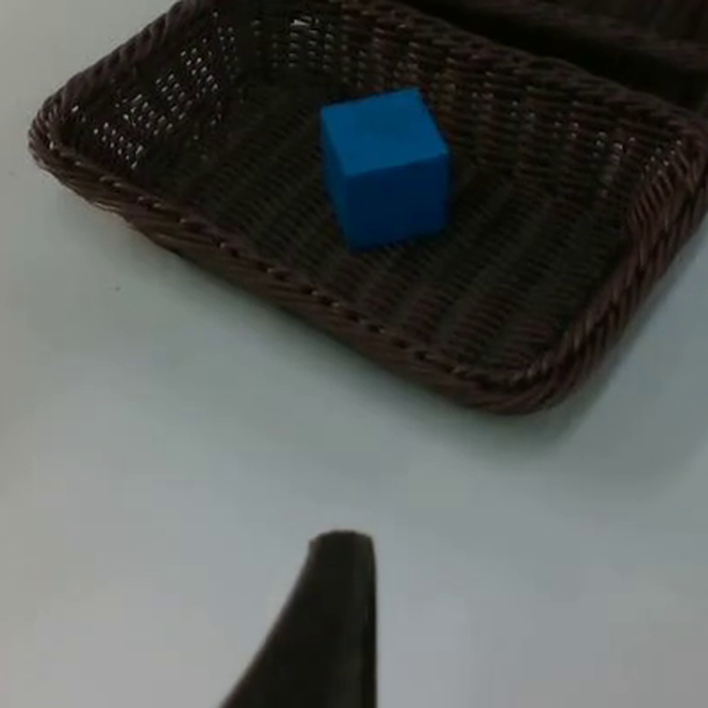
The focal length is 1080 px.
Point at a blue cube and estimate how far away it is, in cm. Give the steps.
Location: (386, 168)
Opposite edges: (371, 96), (403, 240)
Apparent span = √((403 − 371)² + (240 − 96)²) = 148 px
Physical span ≈ 7.0 cm
Distance = focal length × physical span / apparent span = 1080 × 7.0 / 148 = 51.1 cm
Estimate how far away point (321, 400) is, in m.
0.480
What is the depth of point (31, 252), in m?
0.550
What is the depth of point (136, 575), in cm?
42.8
